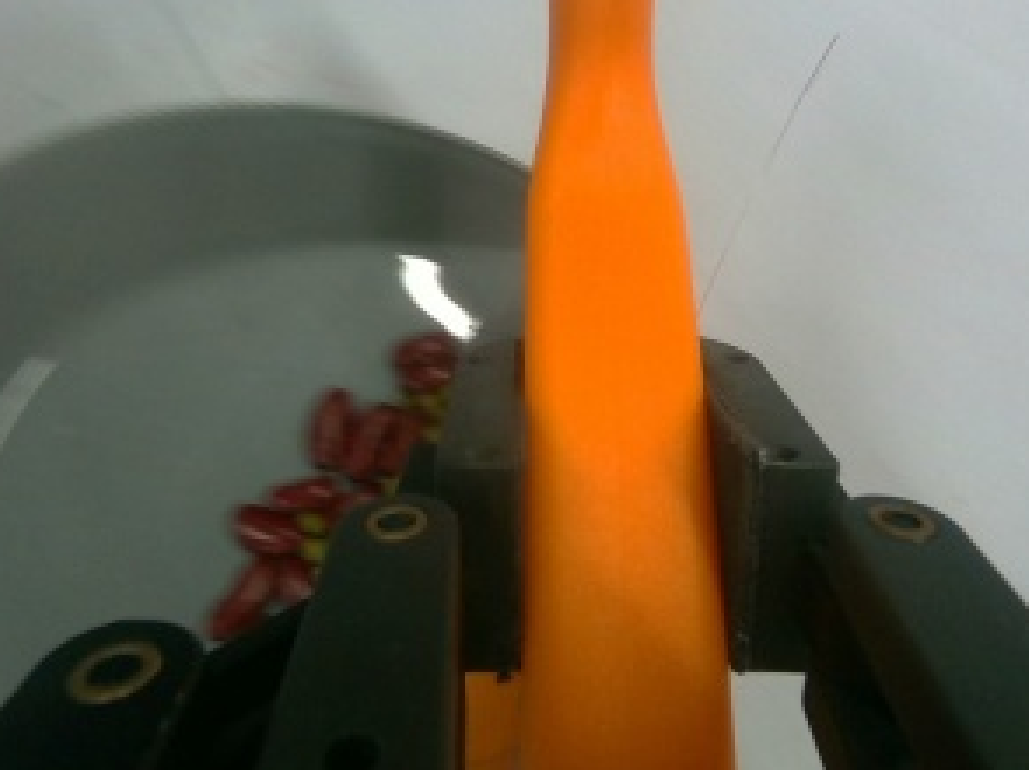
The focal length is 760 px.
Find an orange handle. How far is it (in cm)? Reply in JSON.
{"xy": [624, 701], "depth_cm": 7.5}
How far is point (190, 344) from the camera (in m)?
0.18
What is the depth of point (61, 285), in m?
0.17
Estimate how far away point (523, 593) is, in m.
0.08
